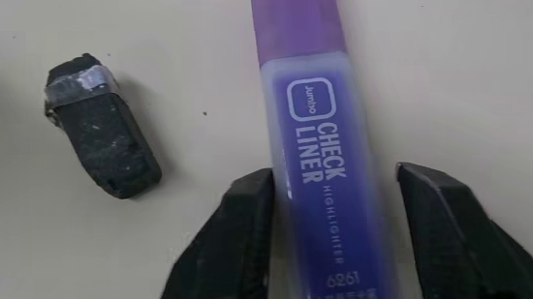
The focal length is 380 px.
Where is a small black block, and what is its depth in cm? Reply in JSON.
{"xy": [102, 140], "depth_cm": 9.9}
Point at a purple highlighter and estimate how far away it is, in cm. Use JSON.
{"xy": [311, 130], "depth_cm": 9.7}
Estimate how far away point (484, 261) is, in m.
0.061
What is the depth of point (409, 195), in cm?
8.8
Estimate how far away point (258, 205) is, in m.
0.074
